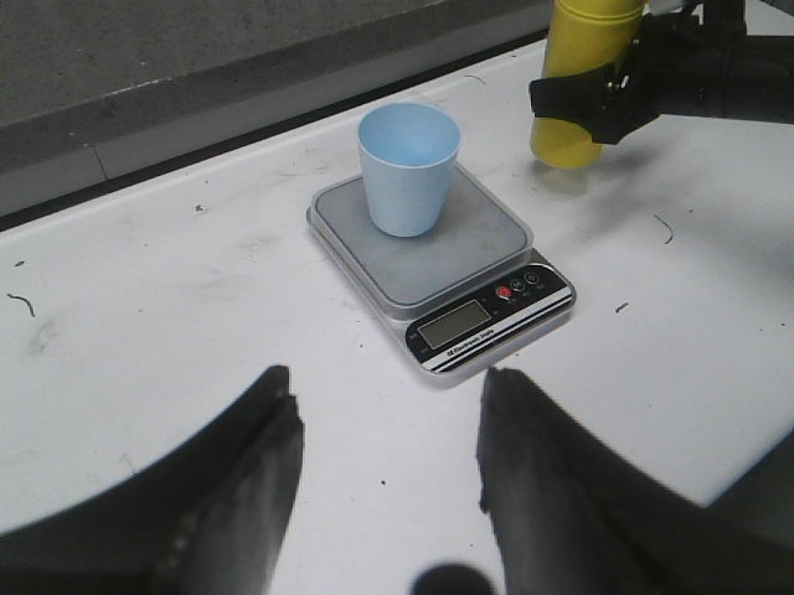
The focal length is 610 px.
> Along whichever side is longest, how long is the cup?
[a] 10.0 cm
[b] 5.6 cm
[a]
> Width across the cup, please.
[a] 3.3 cm
[b] 6.3 cm
[b]
